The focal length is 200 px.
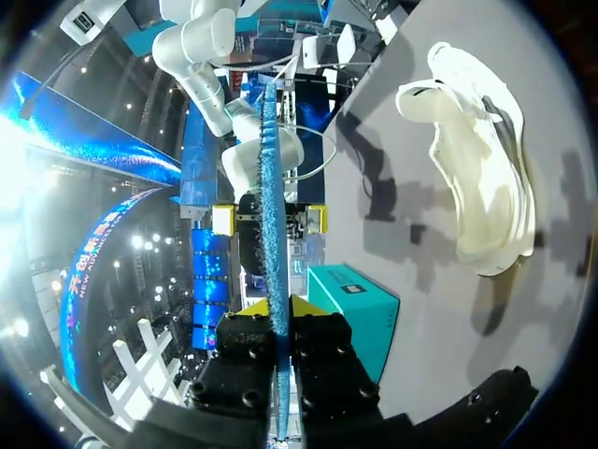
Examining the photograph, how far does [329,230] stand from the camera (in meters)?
0.914

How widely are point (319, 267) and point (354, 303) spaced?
0.308 metres

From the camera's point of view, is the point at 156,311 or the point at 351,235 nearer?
the point at 351,235

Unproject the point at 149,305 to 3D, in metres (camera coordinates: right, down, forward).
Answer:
(-3.706, 2.106, 3.816)

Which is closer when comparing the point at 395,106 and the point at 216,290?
the point at 395,106

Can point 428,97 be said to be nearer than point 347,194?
Yes

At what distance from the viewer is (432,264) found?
0.281 meters

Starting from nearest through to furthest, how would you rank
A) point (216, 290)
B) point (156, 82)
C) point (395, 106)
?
1. point (395, 106)
2. point (156, 82)
3. point (216, 290)

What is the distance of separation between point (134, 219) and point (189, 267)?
248.6 cm

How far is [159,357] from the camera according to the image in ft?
10.712

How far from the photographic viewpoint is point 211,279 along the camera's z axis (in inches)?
218.94

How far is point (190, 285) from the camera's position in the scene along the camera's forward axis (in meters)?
5.463

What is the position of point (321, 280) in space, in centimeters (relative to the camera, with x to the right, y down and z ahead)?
(8.4, 16.2, 55.5)

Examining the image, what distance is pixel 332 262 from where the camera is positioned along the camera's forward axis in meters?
0.872

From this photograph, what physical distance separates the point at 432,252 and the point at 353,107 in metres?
0.523

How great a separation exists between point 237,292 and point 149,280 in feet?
9.049

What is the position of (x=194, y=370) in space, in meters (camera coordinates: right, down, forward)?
(-3.267, 4.881, 4.617)

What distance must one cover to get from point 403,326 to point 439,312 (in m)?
0.121

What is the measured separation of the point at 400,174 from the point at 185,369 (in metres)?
7.155

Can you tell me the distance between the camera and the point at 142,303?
3.562m

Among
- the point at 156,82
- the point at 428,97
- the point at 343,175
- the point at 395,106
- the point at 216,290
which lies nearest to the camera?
the point at 428,97

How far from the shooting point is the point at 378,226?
1.565 feet

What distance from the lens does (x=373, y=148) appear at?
0.478m
